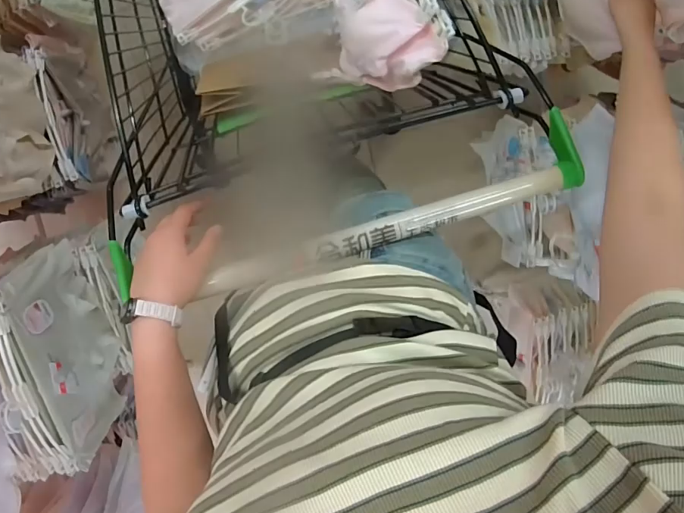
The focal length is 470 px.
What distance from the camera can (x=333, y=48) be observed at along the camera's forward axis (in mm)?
683

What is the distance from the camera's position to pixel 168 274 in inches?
16.42

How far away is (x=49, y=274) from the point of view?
0.60 meters

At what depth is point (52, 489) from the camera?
668mm

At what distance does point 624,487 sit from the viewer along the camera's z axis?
154 millimetres

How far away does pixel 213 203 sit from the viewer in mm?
1203

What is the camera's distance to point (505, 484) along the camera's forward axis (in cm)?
18.4

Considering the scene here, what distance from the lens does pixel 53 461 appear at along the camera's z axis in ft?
1.72

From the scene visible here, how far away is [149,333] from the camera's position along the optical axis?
1.284ft
